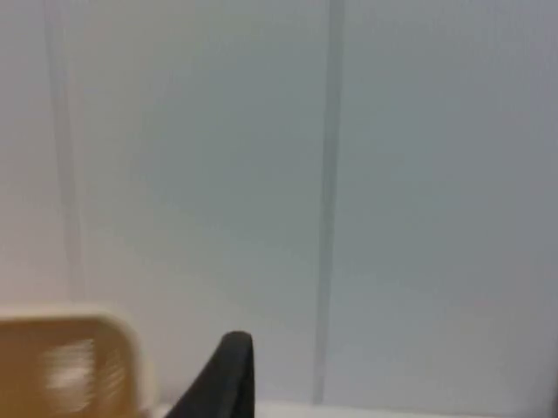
Prompt: Give me the depth of the amber lid at (61, 367). [cm] Answer in JSON.
Response: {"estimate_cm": 61.9}

Prompt: How far away does pixel (45, 29) sit from the point where this was shot, in cm? Answer in JSON.
Response: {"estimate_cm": 71.5}

Prompt: Please verify whether the lens is less than 40 centimetres from pixel (117, 57). Answer in JSON.
Response: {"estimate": false}

